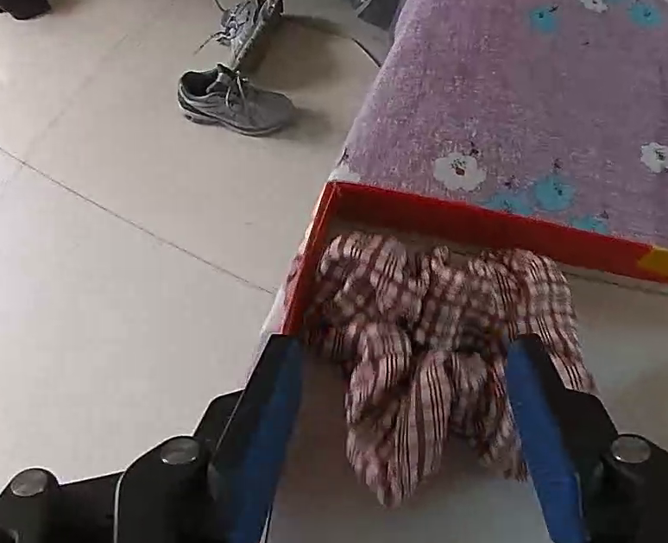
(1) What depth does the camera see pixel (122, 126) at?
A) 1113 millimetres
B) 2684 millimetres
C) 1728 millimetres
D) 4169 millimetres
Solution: A
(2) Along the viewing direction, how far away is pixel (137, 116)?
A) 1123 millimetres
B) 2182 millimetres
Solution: A
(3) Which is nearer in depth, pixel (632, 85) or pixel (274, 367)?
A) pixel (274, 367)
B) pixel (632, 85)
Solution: A
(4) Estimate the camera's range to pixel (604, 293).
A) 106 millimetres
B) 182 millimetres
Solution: B
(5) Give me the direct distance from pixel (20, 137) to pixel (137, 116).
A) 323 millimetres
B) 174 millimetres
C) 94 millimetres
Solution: A
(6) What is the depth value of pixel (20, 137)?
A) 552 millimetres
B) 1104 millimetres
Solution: B
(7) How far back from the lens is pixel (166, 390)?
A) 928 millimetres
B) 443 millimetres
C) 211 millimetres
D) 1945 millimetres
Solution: A
